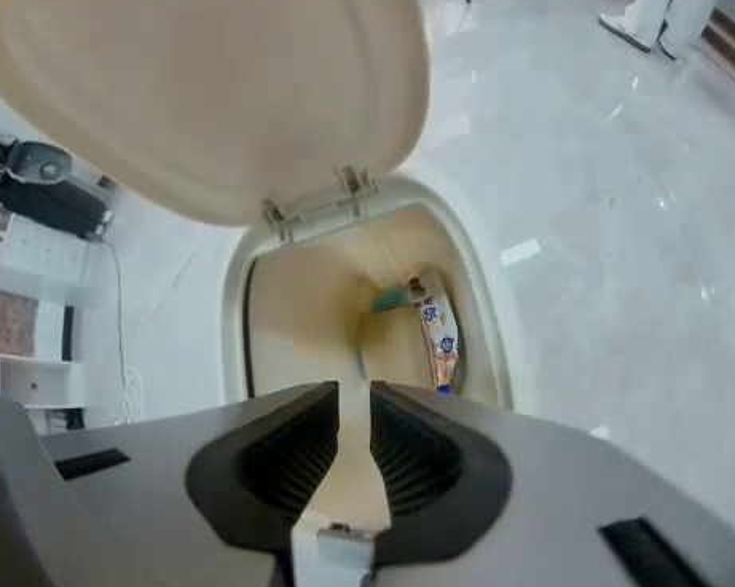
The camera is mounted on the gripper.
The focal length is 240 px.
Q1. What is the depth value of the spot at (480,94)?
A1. Approx. 22.1 inches

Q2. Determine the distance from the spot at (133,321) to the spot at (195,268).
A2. Approx. 20.4 inches

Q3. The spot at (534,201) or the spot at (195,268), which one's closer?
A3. The spot at (534,201)

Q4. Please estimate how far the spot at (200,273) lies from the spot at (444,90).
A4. Approx. 40.9 inches

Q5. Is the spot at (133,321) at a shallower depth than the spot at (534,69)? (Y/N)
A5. N

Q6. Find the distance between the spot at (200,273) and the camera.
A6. Approx. 29.2 inches

